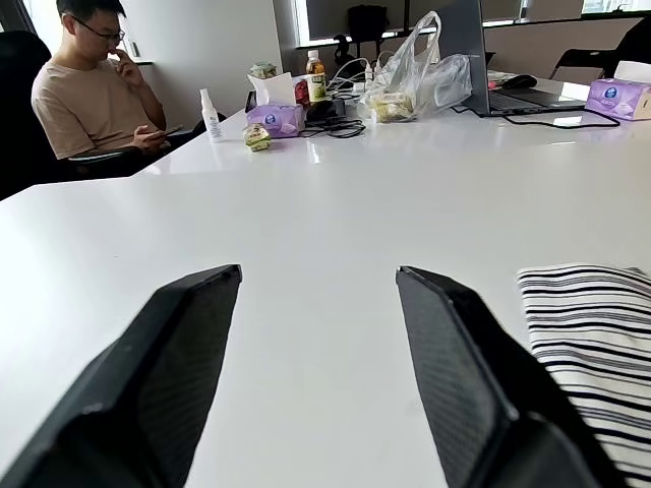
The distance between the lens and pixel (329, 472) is 5.8 inches.
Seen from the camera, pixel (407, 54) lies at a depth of 27.3 inches.
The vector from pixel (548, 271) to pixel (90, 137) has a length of 52.3 inches.
